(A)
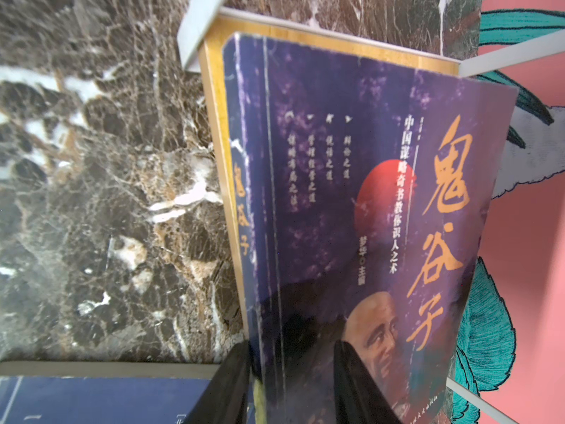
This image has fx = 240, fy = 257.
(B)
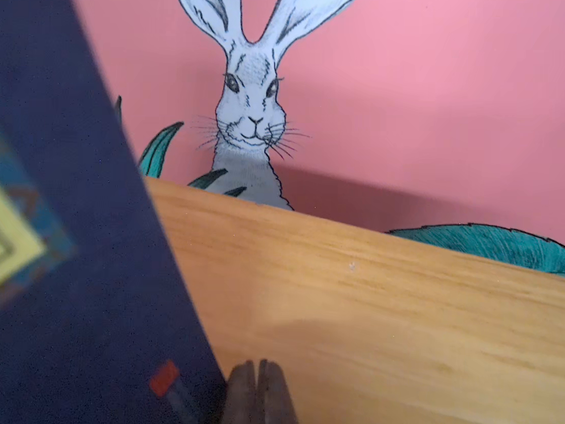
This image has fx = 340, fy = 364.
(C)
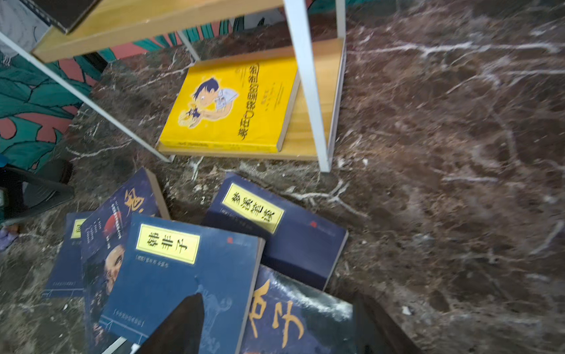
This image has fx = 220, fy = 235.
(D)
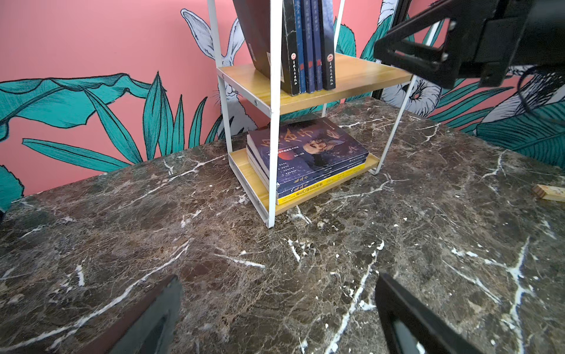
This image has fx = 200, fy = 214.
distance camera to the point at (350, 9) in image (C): 43 cm.
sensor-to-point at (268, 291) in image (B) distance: 12 cm.
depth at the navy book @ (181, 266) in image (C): 26 cm.
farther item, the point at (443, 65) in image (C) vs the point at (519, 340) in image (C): The point at (443, 65) in image (C).
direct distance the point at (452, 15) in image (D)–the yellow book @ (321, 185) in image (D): 27 cm.
